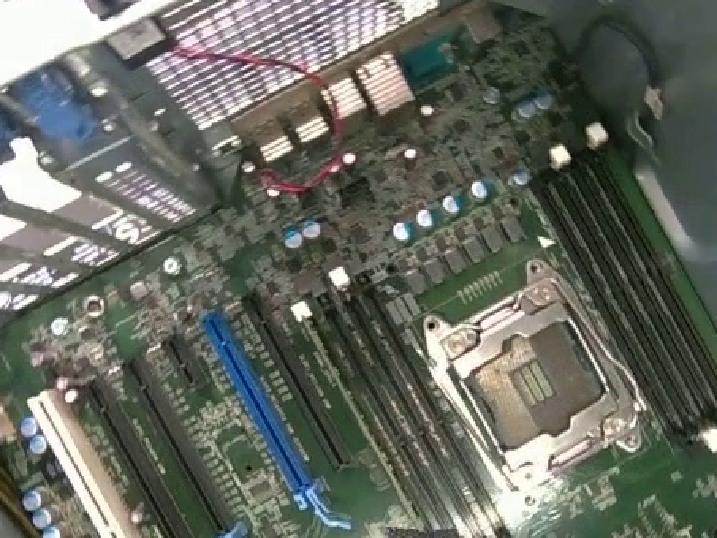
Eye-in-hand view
estimated depth of the spot at (233, 230)	30.0 centimeters.
range to the spot at (64, 453)	27.6 centimeters.
depth of the spot at (130, 62)	17.1 centimeters.
